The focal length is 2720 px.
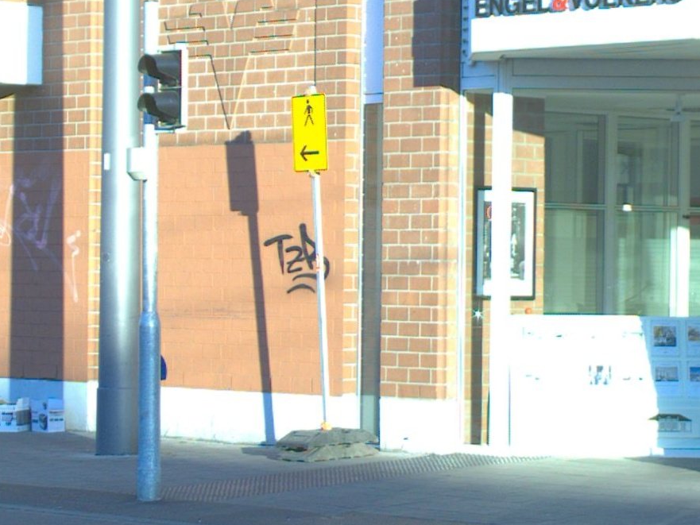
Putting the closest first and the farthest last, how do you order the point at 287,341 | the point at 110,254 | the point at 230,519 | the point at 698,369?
the point at 230,519 → the point at 698,369 → the point at 287,341 → the point at 110,254

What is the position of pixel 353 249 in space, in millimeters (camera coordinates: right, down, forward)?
(34, -107, 23105)

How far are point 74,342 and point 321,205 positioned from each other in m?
4.05

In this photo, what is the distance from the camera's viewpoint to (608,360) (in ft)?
73.1

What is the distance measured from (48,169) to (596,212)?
597cm

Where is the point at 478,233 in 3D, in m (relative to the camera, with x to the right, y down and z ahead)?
(1.05, -0.24, 22.26)

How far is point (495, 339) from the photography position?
883 inches

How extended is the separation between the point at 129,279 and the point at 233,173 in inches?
69.6

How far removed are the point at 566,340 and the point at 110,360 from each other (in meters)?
5.02

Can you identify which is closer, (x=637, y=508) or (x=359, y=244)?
(x=637, y=508)

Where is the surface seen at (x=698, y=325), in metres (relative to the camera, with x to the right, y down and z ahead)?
(2.86, 0.51, 22.42)

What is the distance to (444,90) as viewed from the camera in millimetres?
22409

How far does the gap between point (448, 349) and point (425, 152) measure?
64.3 inches

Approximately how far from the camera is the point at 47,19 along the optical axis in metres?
25.6

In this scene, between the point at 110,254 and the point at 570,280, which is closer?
the point at 570,280

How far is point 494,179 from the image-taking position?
22402 millimetres

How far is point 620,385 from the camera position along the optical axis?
22.2 m

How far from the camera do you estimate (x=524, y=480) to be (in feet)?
64.8

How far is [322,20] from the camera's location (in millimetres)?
23366

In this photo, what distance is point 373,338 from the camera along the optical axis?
2306cm

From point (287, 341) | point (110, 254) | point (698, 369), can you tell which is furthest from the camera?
point (110, 254)

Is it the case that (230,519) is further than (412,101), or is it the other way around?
(412,101)

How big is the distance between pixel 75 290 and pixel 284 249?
9.43 feet
